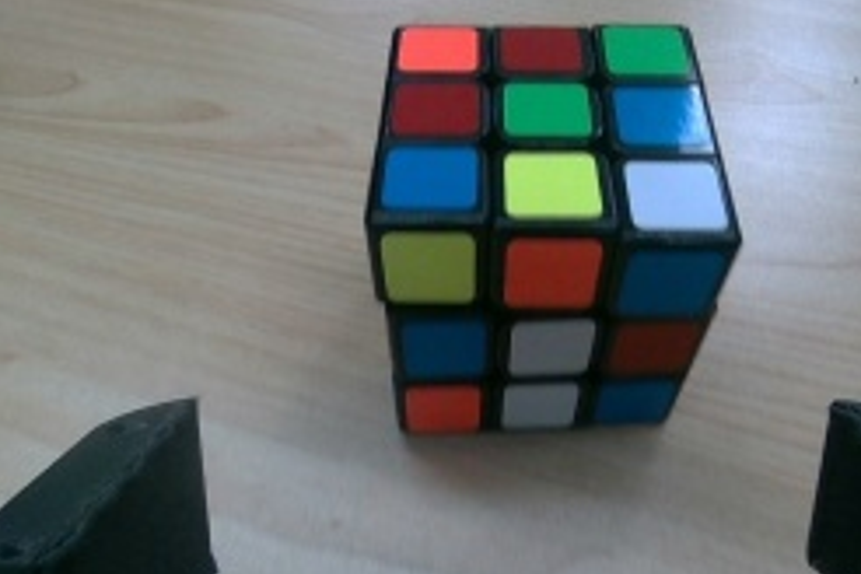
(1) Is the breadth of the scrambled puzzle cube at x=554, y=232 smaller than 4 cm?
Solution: nope
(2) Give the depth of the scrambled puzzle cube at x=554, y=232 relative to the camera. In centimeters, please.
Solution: around 11.2 cm
